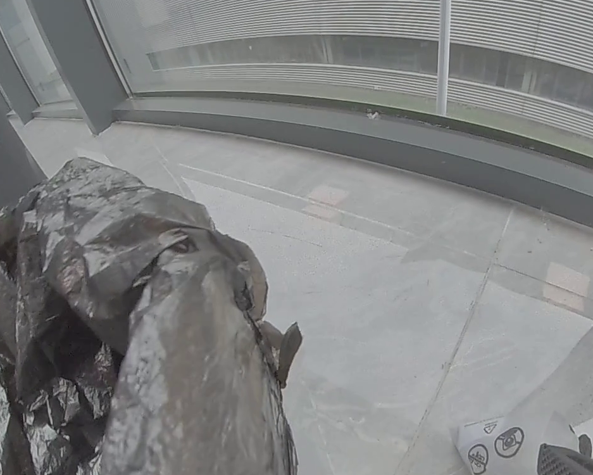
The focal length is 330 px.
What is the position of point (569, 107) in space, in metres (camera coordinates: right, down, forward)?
(0.345, -0.188, 0.329)

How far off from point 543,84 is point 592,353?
0.34 metres

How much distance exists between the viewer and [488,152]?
0.40 metres

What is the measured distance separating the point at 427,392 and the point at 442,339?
0.06m

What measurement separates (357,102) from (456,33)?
0.690 ft

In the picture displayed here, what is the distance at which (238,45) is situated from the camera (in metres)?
0.64

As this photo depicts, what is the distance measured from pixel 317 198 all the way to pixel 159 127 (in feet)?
1.99

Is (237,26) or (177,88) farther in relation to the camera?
(177,88)

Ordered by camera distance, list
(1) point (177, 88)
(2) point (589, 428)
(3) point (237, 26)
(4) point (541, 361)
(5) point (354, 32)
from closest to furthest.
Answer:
1. (2) point (589, 428)
2. (4) point (541, 361)
3. (5) point (354, 32)
4. (3) point (237, 26)
5. (1) point (177, 88)

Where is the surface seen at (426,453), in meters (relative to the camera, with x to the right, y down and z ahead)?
(0.101, 0.177, 0.219)

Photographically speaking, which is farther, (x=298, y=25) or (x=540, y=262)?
(x=298, y=25)

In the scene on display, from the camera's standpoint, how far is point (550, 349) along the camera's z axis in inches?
9.54

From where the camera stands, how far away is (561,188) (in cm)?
33.0

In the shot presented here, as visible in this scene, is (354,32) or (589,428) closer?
(589,428)

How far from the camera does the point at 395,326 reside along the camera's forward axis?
31.1cm

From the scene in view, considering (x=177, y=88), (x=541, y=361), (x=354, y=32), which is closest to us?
(x=541, y=361)

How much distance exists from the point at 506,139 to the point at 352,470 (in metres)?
0.47

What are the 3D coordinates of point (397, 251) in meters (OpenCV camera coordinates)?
(0.118, 0.015, 0.377)

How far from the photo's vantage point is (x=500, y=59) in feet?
1.18

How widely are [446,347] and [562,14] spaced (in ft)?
1.35

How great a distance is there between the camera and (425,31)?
406 mm

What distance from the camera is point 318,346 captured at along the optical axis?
0.32 m

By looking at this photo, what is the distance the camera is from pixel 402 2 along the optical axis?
39.9cm
